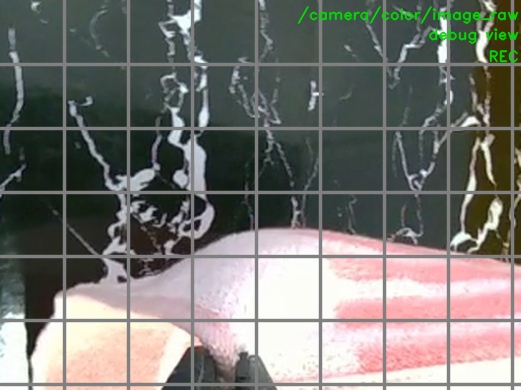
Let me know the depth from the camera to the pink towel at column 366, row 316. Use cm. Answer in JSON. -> {"result_cm": 18.0}
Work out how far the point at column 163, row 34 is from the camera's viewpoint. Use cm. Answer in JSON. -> {"result_cm": 32.5}
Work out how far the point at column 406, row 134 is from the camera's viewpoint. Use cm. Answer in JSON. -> {"result_cm": 40.1}
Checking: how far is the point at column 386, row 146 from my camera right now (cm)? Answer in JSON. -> {"result_cm": 39.4}
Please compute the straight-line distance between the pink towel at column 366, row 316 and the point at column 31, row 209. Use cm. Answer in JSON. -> {"result_cm": 17.7}
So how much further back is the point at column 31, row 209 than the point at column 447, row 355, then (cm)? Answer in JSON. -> {"result_cm": 10.4}
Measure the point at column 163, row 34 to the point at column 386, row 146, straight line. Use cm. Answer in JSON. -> {"result_cm": 14.9}
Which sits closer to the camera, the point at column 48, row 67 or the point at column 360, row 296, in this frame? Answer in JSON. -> {"result": "point at column 360, row 296"}
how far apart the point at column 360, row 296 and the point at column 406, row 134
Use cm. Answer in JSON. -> {"result_cm": 23.5}
